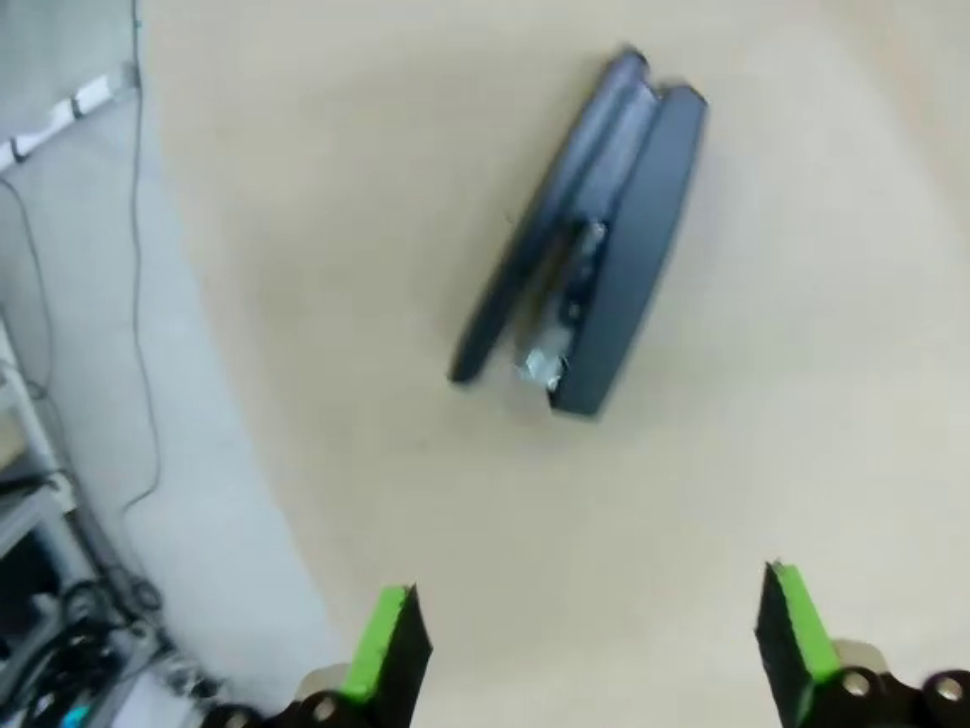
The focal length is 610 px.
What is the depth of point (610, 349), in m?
0.202
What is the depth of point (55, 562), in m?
1.198
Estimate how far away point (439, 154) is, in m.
0.200
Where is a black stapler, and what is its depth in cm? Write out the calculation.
Pixel: (603, 214)
Edge pixels: (528, 208), (658, 270)
Span in pixels = √((658 − 528)² + (270 − 208)²) = 144 px
Actual span ≈ 4.6 cm
Distance = focal length × actual span ÷ span in pixels = 610 × 4.6 ÷ 144 = 19.5 cm
